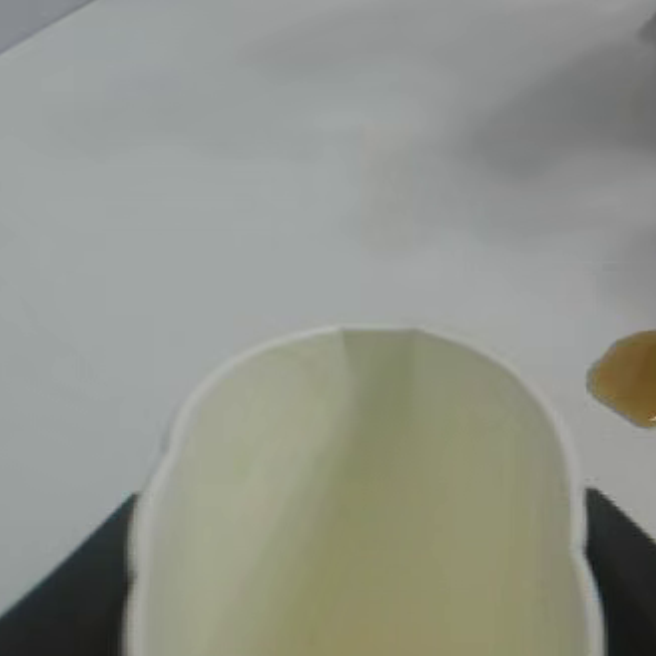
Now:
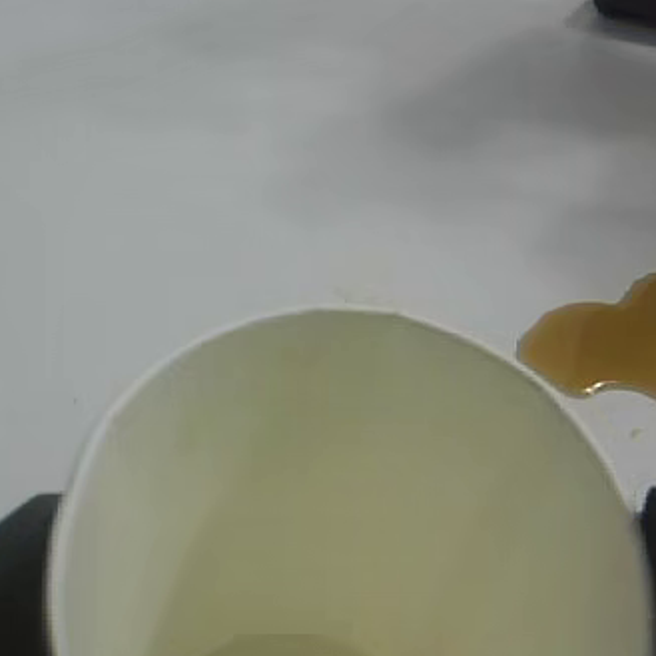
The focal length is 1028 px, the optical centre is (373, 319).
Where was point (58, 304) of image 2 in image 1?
[156, 335]
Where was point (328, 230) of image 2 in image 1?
[404, 258]
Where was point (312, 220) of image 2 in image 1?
[389, 248]
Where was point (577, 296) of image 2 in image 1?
[645, 323]
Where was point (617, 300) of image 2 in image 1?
out of view
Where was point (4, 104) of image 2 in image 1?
[100, 135]
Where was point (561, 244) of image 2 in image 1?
[630, 270]
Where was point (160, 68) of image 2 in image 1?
[243, 94]
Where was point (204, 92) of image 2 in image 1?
[285, 118]
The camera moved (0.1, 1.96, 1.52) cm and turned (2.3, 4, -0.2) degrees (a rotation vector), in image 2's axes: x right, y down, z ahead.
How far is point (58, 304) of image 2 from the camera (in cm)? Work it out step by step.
Same point in image 1: (156, 335)
Lens distortion: small
Corrected for the turn = (156, 335) rotated by (-2.3, -4, 0.2) degrees = (79, 376)
Disparity in y = 376 - 304 = 72 px
Pixels from centre = 376 - 319 = 57 px
Depth = (focal length · move down - pixels from centre · move ahead) / disparity = (1028 · 1.96 - 57 · 1.52) / 72 = (2014.88 - 86.64) / 72 = 1928.24 / 72 = 26.8 cm
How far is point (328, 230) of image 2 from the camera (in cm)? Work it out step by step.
Same point in image 1: (404, 258)
Lens distortion: small
Corrected for the turn = (404, 258) rotated by (-2.3, -4, 0.2) degrees = (332, 299)
Disparity in y = 299 - 230 = 69 px
Pixels from centre = 299 - 319 = -20 px
Depth = (focal length · move down - pixels from centre · move ahead) / disparity = (1028 · 1.96 - (-20) · 1.52) / 69 = (2014.88 - (-30.4)) / 69 = 2045.28 / 69 = 29.6 cm
